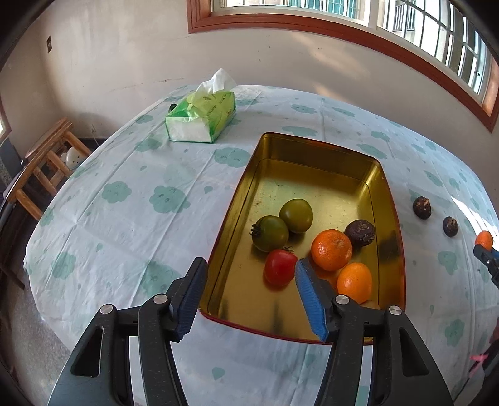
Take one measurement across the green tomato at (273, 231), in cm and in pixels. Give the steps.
True span: about 3.6 cm
Endpoints: (252, 238), (287, 227)
Span in the image = sqrt((287 - 252)^2 + (238 - 227)^2) = 37 px
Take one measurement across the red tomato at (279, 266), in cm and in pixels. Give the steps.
True span: about 3.4 cm
Endpoints: (276, 285), (283, 249)
Span in the image = sqrt((283 - 276)^2 + (285 - 249)^2) = 37 px
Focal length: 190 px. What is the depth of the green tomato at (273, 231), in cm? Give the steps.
Depth = focal length * true span / span in the image = 190 * 3.6 / 37 = 18.5 cm
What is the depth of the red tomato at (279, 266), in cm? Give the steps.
Depth = focal length * true span / span in the image = 190 * 3.4 / 37 = 17.5 cm
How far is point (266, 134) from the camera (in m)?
0.25
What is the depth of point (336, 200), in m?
0.24
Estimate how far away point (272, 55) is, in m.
0.57
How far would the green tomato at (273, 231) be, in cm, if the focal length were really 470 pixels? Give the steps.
Depth = focal length * true span / span in the image = 470 * 3.6 / 37 = 45.7 cm
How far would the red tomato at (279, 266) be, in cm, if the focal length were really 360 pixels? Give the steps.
Depth = focal length * true span / span in the image = 360 * 3.4 / 37 = 33.1 cm
